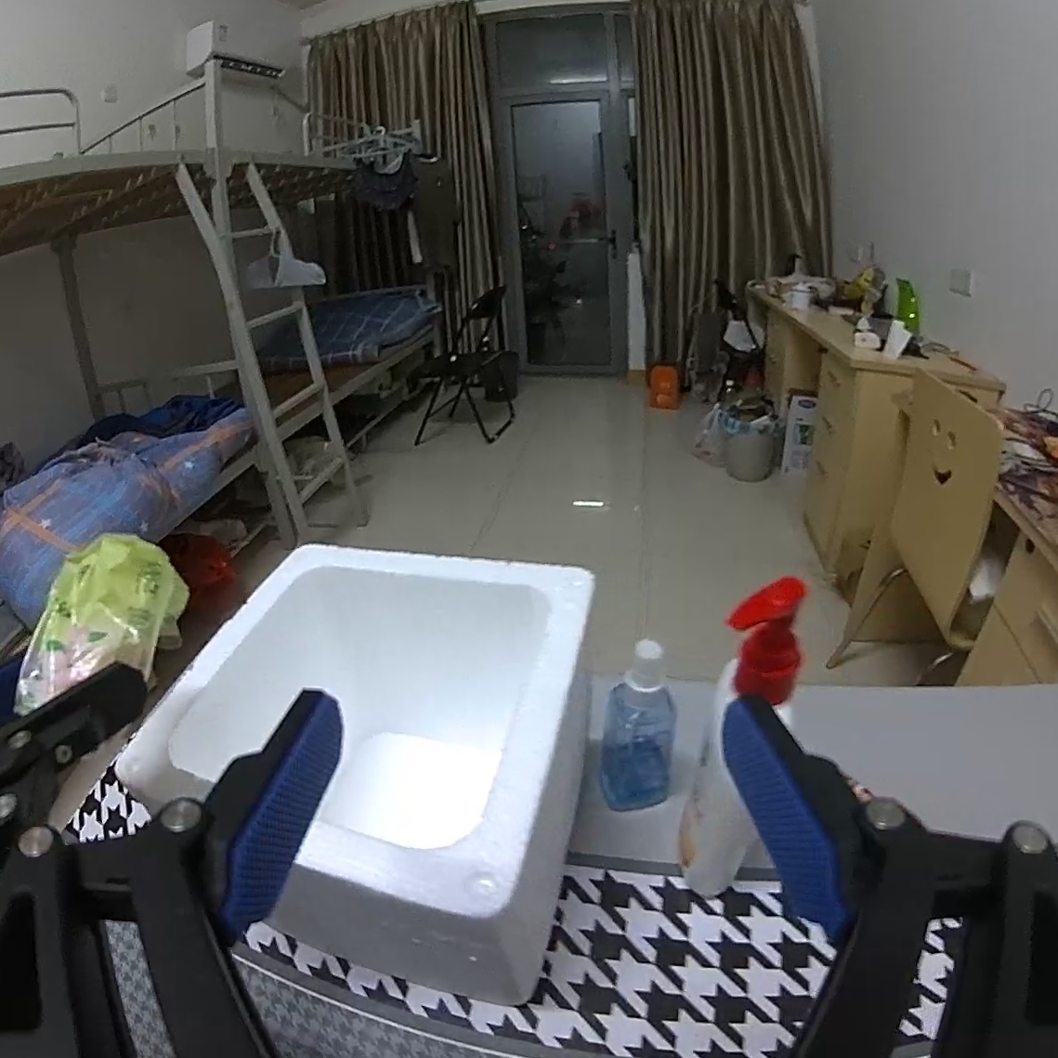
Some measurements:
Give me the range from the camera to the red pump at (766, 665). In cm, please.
Around 21.2 cm.
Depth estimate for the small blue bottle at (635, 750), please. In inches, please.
Around 12.1 in.
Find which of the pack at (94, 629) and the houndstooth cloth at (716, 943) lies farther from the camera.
The houndstooth cloth.
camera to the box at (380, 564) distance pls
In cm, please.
Around 29.8 cm.
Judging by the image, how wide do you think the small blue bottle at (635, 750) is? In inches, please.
Around 1.6 in.
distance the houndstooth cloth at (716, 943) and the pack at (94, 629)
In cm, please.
Around 32.8 cm.
